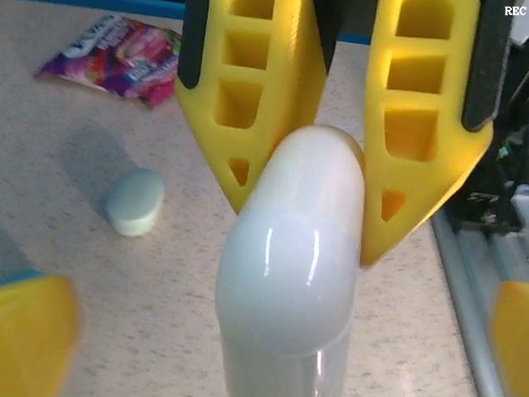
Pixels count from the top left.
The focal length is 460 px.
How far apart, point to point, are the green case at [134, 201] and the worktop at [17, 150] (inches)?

5.9 inches

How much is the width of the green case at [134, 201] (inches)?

1.8 inches

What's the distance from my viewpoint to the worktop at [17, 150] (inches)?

16.8 inches

